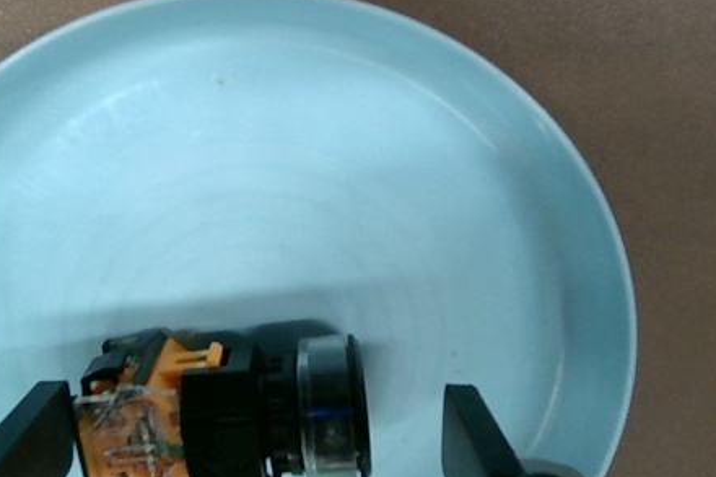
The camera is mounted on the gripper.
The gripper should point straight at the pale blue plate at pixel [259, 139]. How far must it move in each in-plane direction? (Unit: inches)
0.1 inches right and 2.9 inches up, roughly.
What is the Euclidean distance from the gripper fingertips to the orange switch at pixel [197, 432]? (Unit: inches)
Around 1.1 inches, I'd say.
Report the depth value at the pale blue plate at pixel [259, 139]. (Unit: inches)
It's 5.9 inches away.
